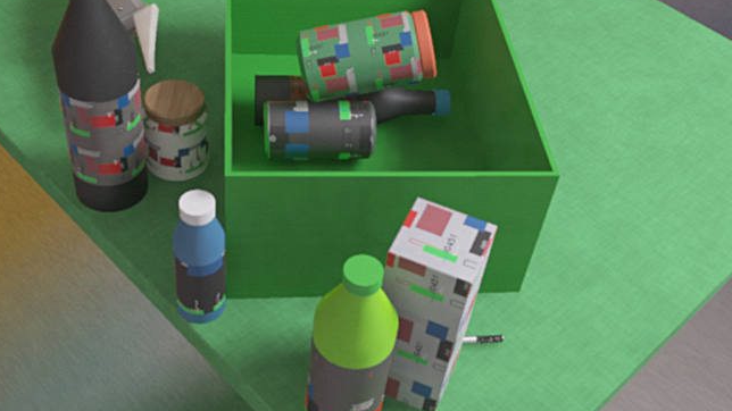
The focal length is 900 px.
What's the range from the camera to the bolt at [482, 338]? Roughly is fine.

88 centimetres

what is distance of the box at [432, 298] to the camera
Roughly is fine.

72 centimetres

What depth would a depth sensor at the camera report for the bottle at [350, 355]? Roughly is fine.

70 centimetres

